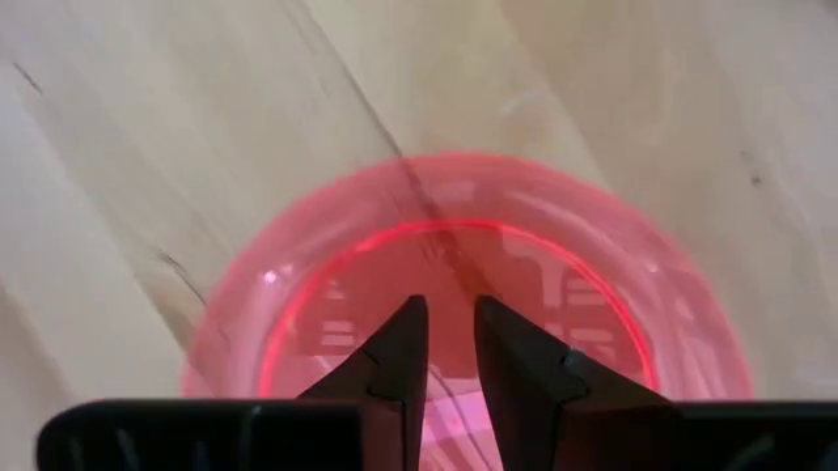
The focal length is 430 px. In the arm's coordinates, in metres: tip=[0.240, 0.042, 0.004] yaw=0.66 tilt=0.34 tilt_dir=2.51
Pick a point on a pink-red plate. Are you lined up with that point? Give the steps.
Pink-red plate: pixel (524, 263)
Where the gripper would land: (458, 293)
Offset right in the picture: about 0.022 m
Offset up in the picture: about 0.010 m
Picture right, in the arm's axes = (cos(yaw), sin(yaw)) = (cos(0.66), sin(0.66)) = (0.790, 0.613)
Picture up, in the arm's axes = (-sin(yaw), cos(yaw)) = (-0.613, 0.790)
Move = offset right * picture right + offset up * picture up = 0.022 * (0.790, 0.613) + 0.010 * (-0.613, 0.790) = (0.011, 0.021) m
New position = tip + move = (0.240, 0.042) + (0.011, 0.021) = (0.251, 0.063) m
Distance to move = sqrt(0.011^2 + 0.021^2) = 0.024 m
Lined up (within 0.02 m)? 0.024 >= 0.02, so no
